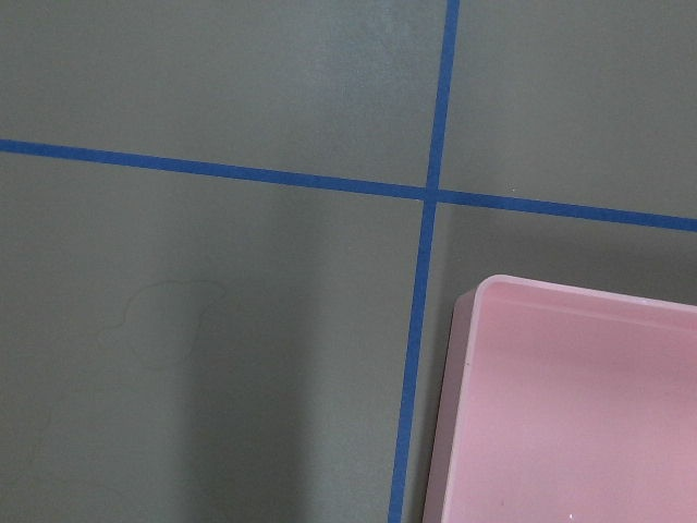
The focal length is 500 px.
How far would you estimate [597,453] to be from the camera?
0.380m

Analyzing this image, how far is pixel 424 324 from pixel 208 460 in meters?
0.198

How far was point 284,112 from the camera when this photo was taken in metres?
0.408

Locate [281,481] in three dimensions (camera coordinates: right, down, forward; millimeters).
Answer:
(-53, 171, 389)

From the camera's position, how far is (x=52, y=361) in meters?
0.398

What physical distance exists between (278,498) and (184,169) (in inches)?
10.59

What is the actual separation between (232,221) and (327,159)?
9.1cm

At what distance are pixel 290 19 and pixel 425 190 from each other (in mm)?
180

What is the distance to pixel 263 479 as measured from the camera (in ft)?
1.277

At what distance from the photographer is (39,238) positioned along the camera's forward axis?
40.4 cm

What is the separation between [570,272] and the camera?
0.395m

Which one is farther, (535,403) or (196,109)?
(196,109)

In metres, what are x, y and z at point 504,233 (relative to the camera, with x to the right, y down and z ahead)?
(0.123, -0.021, 0.399)

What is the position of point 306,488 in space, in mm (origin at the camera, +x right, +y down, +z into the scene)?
(-33, 176, 388)

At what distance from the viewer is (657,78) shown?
1.333 ft

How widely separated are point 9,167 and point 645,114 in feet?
1.696

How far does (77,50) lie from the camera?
16.31 inches

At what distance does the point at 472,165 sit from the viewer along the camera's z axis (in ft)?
1.324

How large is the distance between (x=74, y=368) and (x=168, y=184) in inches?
6.42
